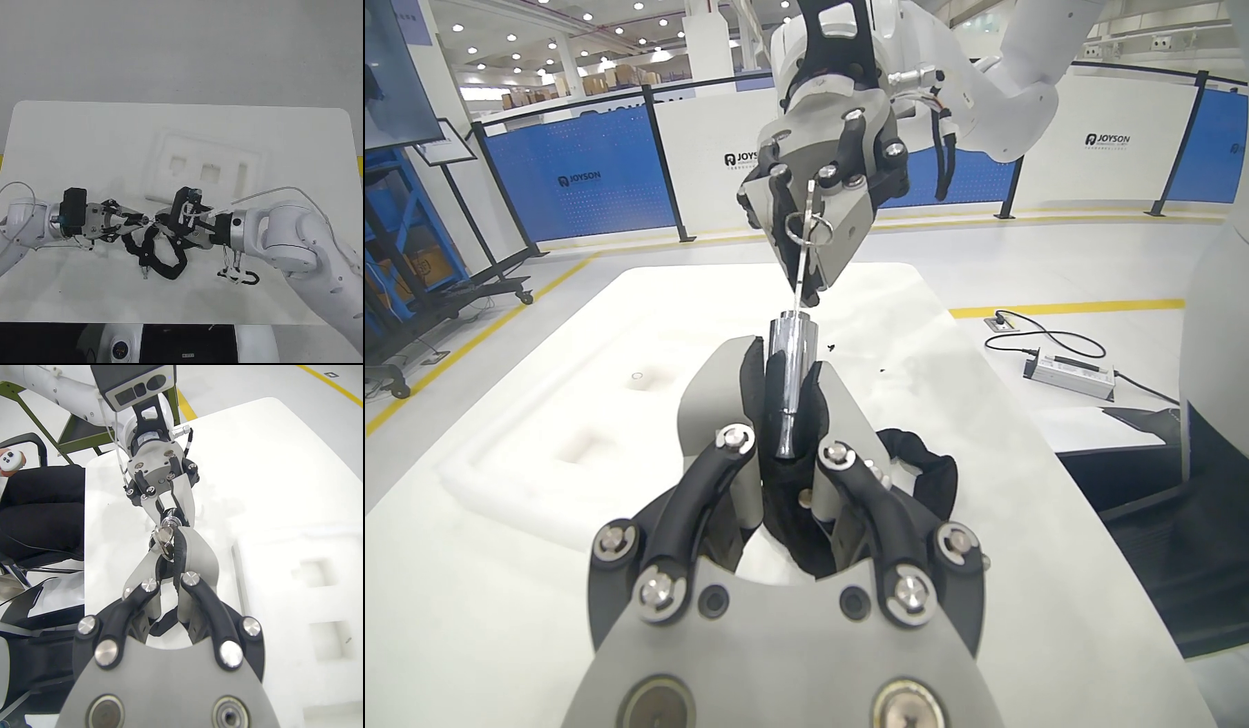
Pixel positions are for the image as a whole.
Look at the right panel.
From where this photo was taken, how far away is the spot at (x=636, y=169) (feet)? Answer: 8.9 feet
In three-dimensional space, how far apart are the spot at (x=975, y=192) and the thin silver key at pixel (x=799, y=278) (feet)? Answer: 11.3 feet
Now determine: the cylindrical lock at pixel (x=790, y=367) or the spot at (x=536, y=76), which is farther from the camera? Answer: the spot at (x=536, y=76)
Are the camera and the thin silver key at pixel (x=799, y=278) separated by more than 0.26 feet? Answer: yep
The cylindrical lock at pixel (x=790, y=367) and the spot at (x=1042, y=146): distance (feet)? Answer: 12.6 feet
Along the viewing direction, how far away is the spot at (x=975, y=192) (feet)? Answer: 9.1 feet
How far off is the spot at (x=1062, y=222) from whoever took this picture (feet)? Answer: 8.8 feet
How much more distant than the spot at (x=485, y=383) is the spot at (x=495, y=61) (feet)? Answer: 5.1 feet
